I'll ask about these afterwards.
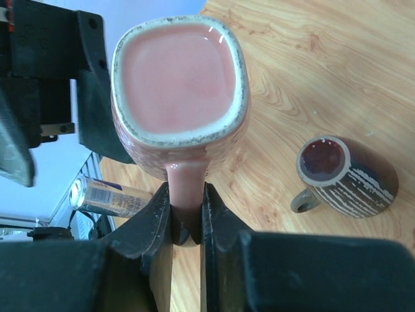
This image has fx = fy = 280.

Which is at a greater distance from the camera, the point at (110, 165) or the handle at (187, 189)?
point at (110, 165)

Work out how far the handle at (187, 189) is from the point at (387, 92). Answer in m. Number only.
0.273

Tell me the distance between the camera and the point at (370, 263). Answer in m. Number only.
0.034

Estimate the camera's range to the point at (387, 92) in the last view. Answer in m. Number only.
0.288

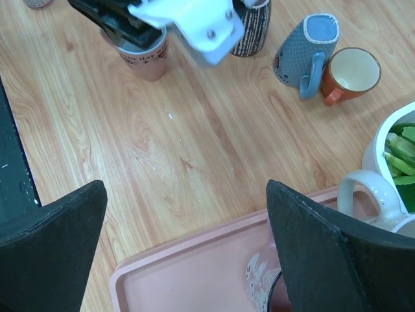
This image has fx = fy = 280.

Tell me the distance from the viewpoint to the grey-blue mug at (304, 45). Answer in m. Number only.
0.345

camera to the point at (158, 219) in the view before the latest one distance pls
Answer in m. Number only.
0.090

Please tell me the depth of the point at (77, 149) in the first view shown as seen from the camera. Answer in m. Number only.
0.699

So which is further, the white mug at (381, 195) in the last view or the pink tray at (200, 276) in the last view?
pink tray

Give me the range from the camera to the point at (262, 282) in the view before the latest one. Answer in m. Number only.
0.032

